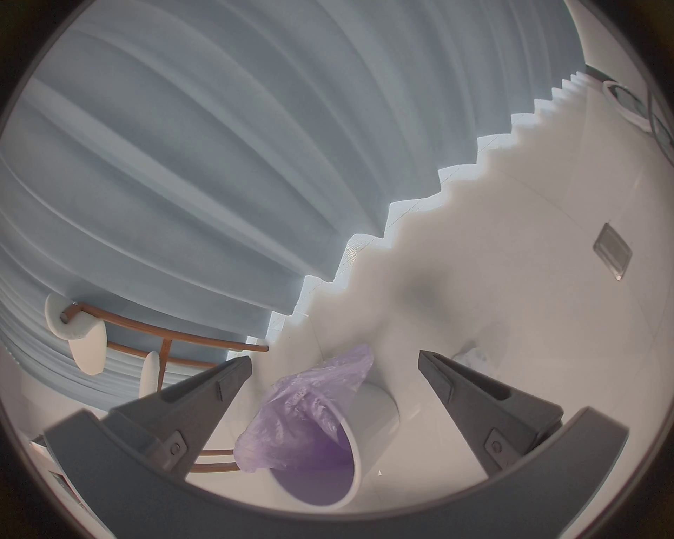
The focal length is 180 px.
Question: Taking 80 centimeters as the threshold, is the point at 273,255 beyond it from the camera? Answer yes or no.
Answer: No

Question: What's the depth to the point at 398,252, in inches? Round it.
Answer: 21 inches

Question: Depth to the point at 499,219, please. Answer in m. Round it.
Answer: 0.37 meters

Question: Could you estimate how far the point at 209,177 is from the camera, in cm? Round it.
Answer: 29 centimeters

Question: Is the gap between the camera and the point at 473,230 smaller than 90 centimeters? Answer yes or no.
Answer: Yes

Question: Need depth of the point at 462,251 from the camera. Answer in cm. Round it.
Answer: 41 centimeters

